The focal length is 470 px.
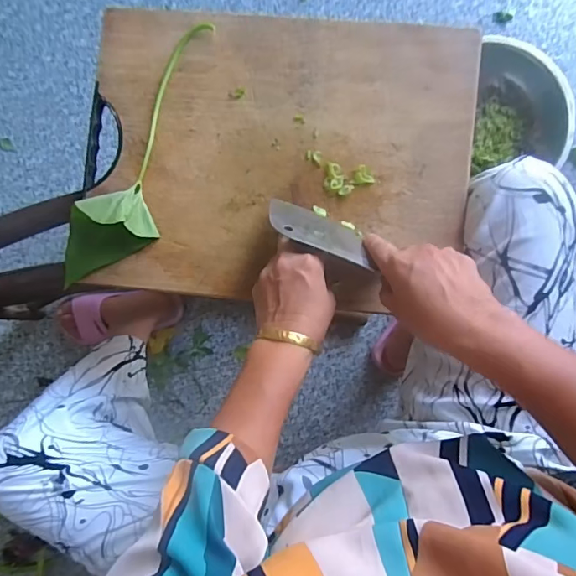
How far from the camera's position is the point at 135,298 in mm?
815

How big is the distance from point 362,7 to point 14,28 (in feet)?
2.255

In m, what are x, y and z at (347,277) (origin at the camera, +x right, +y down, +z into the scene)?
(0.060, -0.009, 0.474)

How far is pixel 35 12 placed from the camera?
974 mm

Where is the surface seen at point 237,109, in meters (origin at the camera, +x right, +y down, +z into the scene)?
(-0.053, -0.186, 0.507)

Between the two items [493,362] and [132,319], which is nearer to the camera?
[493,362]

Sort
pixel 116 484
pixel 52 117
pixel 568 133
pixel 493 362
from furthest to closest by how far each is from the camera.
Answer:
pixel 52 117 > pixel 568 133 > pixel 116 484 > pixel 493 362

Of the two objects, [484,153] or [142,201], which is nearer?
[142,201]

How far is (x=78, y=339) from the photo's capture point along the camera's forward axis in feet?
2.870

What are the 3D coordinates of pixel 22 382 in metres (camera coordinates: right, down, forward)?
(-0.516, 0.186, 0.909)

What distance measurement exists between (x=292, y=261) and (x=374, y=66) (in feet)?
0.784

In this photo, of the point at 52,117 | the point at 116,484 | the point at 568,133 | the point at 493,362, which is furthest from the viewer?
the point at 52,117

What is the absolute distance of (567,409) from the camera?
0.982 ft

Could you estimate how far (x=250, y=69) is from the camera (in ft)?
1.671

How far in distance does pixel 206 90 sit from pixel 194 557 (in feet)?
1.438

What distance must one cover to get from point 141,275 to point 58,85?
26.26 inches

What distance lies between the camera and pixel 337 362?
849mm

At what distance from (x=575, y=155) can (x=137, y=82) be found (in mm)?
732

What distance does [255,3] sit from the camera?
926mm

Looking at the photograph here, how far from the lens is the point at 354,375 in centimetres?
84.2

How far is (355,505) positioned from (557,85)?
74.8cm

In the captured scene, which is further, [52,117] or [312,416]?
[52,117]

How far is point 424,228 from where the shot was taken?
480mm
